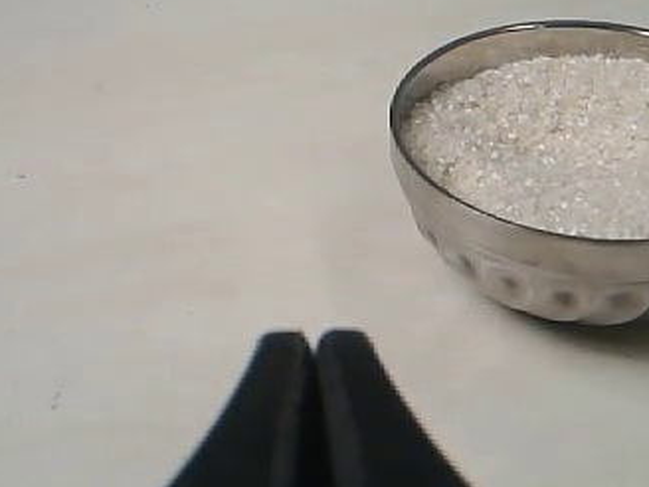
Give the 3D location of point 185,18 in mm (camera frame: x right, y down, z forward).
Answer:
(-77, -124, 527)

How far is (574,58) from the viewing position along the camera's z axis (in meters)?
0.383

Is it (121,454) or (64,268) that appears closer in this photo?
(121,454)

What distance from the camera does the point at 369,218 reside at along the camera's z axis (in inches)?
15.49

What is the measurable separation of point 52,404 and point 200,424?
0.168ft

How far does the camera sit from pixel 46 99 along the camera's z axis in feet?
1.540

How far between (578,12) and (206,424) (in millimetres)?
317

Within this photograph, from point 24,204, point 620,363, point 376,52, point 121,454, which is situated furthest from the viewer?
point 376,52

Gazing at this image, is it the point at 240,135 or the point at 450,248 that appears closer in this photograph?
the point at 450,248

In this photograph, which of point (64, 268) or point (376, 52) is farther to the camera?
point (376, 52)

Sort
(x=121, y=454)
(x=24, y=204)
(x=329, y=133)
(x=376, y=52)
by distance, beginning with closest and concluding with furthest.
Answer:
(x=121, y=454)
(x=24, y=204)
(x=329, y=133)
(x=376, y=52)

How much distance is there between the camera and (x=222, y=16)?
527mm

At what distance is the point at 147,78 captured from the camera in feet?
1.575

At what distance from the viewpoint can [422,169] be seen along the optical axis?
0.330 m

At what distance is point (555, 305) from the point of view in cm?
30.9

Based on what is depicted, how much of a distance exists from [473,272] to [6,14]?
34.2 centimetres

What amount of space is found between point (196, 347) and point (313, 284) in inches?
1.99

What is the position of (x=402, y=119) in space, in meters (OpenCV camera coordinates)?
(0.028, -0.044, 0.348)

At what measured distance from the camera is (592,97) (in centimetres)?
36.9

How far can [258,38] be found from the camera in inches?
19.96

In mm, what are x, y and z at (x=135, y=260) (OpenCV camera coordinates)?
(-73, 6, 379)

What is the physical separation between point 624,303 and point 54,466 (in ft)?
0.598

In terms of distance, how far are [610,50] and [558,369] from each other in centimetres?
13.1
